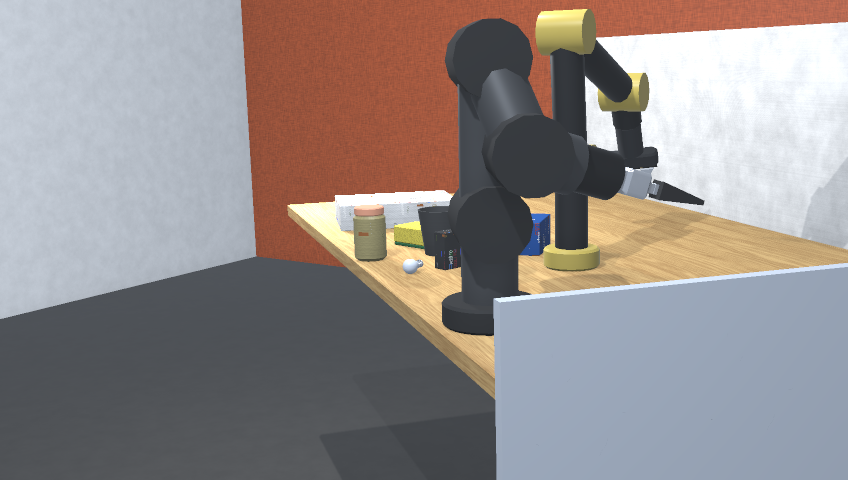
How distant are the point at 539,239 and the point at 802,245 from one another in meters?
0.503

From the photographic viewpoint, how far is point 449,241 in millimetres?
1784

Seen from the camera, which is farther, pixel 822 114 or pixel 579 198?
pixel 822 114

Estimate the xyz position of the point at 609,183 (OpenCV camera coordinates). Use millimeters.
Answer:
(243, -74, 1322)

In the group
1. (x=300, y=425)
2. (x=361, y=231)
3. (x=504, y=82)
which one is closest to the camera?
(x=504, y=82)

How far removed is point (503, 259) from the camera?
1.351 m

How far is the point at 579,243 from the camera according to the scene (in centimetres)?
175.5

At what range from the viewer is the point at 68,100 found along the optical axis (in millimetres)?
4729

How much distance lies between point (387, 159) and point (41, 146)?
1651 millimetres

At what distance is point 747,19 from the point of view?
13.090 feet

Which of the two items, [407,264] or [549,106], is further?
[549,106]

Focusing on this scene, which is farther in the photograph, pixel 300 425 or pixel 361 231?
pixel 300 425

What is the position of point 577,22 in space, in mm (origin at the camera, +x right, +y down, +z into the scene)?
(251, -356, 1651)

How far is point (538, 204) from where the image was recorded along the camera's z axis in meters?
2.538

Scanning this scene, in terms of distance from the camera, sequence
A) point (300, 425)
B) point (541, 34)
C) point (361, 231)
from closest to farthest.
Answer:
point (541, 34)
point (361, 231)
point (300, 425)

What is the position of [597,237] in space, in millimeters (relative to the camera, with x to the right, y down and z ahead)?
(354, -5, 2060)

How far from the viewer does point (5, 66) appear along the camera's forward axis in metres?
4.457

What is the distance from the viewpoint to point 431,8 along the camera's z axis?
4845 mm

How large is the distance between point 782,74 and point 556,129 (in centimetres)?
95.7

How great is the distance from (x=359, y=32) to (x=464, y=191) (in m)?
3.897

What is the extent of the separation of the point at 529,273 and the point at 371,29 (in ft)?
11.623

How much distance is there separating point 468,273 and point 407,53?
3.713 metres

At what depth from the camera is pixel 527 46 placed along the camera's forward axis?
1.304 meters
